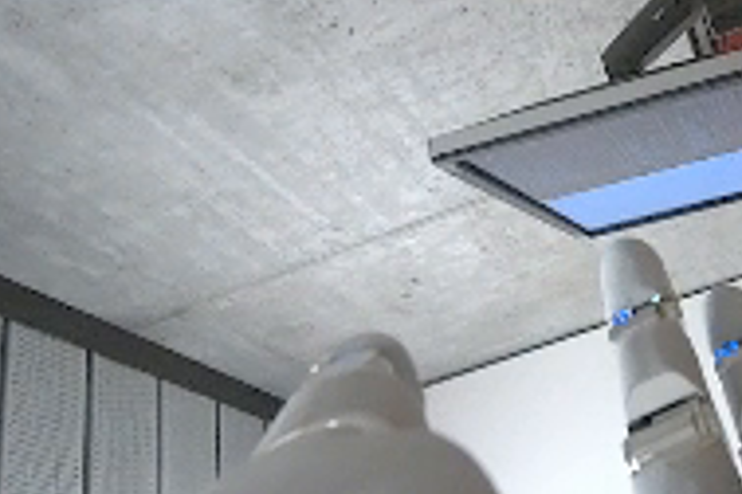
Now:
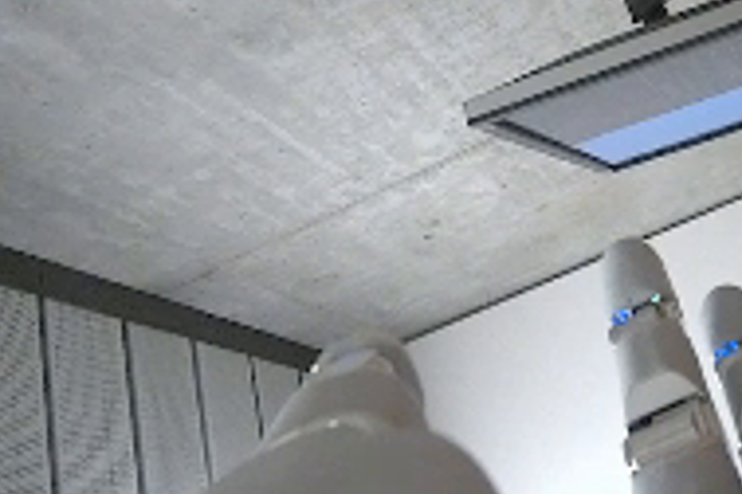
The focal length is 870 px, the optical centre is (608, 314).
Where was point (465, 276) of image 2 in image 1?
[441, 339]
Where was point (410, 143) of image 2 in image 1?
[393, 197]
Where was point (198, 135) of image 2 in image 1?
[181, 169]
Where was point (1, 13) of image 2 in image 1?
out of view
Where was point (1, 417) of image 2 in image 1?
out of view
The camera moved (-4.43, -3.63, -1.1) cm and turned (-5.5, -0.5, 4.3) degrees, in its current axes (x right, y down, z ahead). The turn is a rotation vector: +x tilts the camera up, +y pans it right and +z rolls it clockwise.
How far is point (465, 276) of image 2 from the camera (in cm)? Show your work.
Same point in image 1: (441, 339)
Lens distortion: small
With the camera's turn undone = (441, 339) rotated by (5.5, 0.5, -4.3) degrees = (448, 268)
Shift in x = 448 - 465 = -17 px
Pixels from centre = 448 - 608 = -160 px
Depth = (focal length * move right - pixels from centre * move ahead) / shift = (870 * (-4.43) - (-160) * (-1.1)) / (-17) = (-3854.1 - 176) / (-17) = -4030.1 / (-17) = 237.1 cm
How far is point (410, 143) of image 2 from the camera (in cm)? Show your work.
Same point in image 1: (393, 197)
Lens distortion: small, but non-square pixels can throw off triangulation
Depth ~ 175.6 cm
